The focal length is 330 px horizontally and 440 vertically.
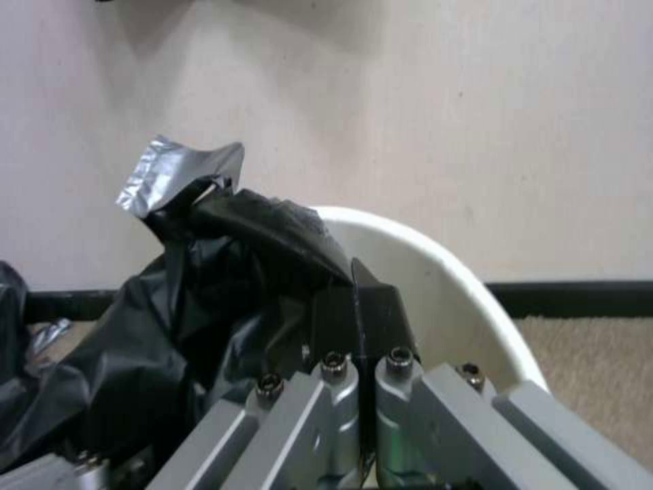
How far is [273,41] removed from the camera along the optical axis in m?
0.359

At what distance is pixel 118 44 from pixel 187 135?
0.326 ft

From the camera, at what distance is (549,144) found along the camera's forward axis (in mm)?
398

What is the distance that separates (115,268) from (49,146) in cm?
16.6

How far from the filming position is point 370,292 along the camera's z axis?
12.9 cm

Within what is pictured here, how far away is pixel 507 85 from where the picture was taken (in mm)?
367

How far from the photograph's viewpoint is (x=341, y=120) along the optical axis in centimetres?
40.0

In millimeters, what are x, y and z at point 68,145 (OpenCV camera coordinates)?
(-339, -100, 431)

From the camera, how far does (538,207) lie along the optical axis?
44.3cm

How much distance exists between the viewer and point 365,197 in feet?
1.482

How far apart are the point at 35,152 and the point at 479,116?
572mm

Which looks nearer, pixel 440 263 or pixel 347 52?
pixel 440 263

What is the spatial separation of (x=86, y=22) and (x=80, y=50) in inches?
1.11

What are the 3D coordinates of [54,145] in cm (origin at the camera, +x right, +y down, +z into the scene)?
(-35.8, -10.1, 43.2)

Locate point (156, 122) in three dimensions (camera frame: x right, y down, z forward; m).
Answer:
(-0.212, -0.117, 0.410)

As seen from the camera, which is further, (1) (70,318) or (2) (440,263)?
(1) (70,318)

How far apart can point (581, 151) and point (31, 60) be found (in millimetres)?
657

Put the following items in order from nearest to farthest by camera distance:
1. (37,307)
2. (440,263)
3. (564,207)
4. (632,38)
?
(440,263)
(632,38)
(564,207)
(37,307)

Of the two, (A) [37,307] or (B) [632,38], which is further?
(A) [37,307]

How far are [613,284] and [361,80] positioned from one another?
1.395ft

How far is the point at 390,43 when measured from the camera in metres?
0.355

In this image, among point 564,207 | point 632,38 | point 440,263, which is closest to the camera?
point 440,263

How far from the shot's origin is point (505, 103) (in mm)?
377
